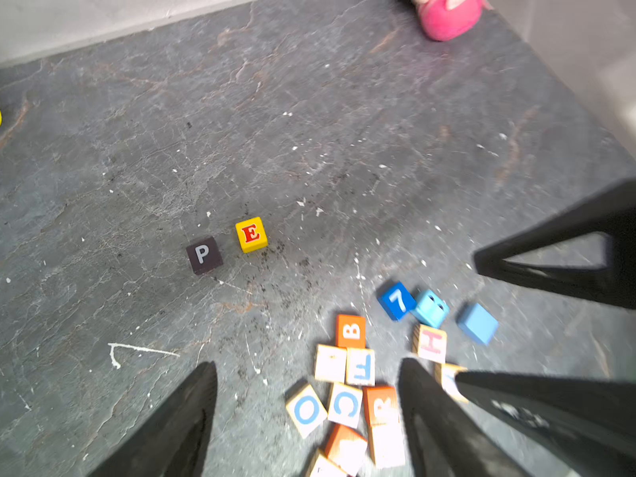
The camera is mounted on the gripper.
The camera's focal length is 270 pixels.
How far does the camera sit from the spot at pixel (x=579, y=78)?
Approximately 19.8 inches

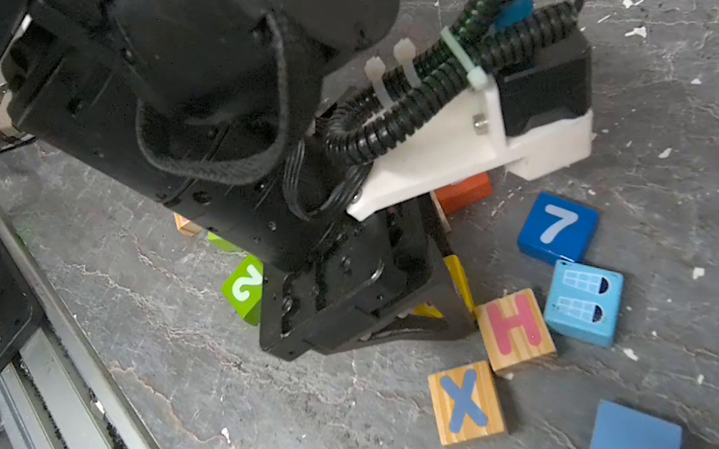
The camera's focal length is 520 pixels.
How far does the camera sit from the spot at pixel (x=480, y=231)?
Approximately 11.4 inches

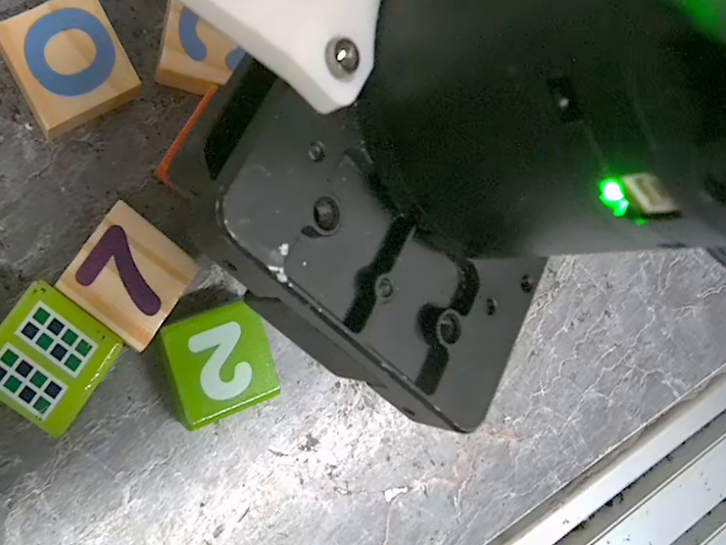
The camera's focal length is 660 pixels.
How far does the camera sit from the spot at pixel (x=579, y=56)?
Approximately 3.2 inches

